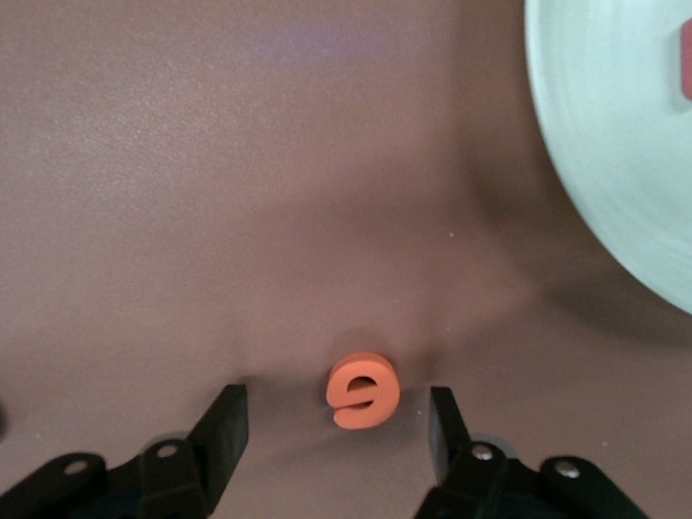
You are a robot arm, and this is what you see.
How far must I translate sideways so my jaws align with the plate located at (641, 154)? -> 0.100m right
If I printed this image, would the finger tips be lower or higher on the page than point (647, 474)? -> higher
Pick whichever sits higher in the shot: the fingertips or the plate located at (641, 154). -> the plate located at (641, 154)
